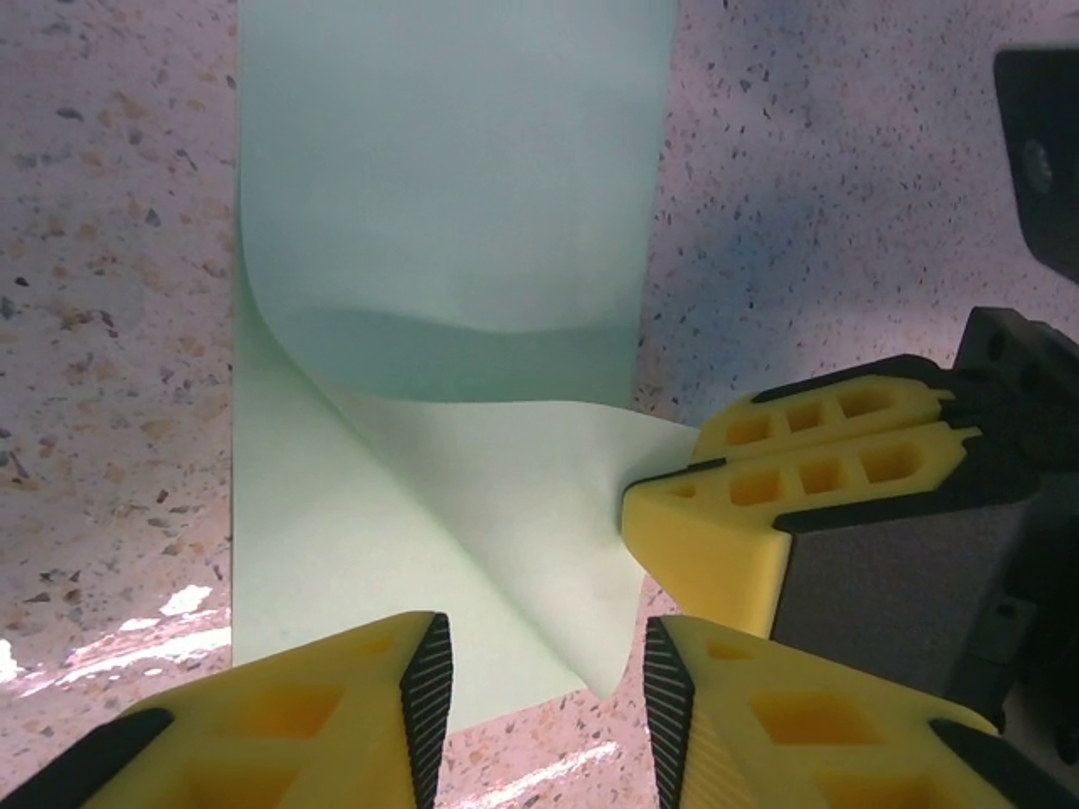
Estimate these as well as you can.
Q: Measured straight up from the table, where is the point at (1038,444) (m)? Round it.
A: 0.09 m
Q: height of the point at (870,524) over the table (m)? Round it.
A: 0.08 m
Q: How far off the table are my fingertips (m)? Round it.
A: 0.06 m
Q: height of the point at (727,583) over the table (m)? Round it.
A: 0.05 m
